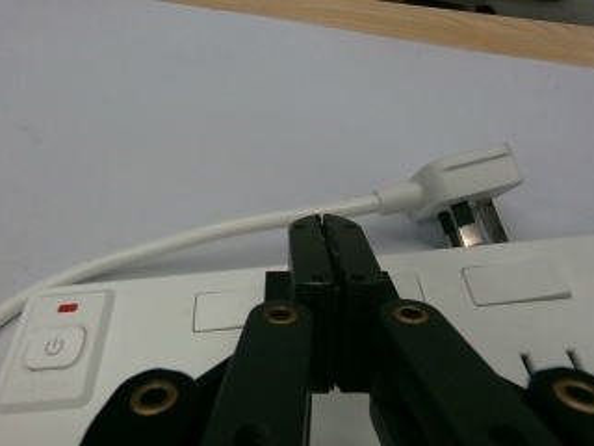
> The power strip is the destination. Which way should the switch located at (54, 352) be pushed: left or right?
Right.
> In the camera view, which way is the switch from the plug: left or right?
Left.
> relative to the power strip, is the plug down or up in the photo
Up.
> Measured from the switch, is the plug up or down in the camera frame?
Up.
